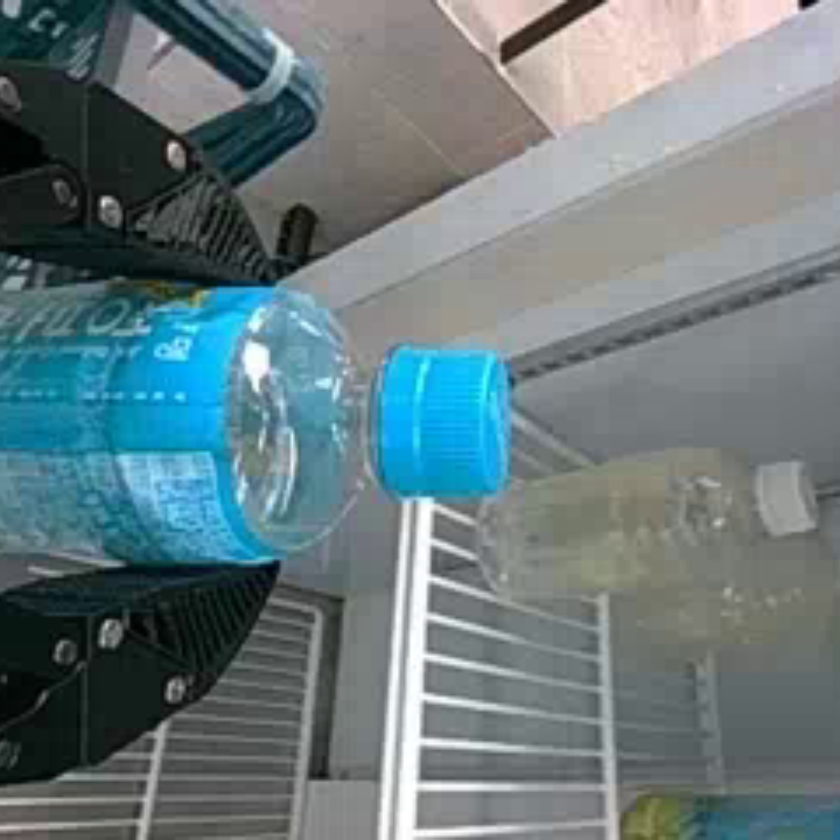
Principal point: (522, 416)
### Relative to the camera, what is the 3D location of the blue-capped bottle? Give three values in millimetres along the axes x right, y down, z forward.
(-71, 1, 140)

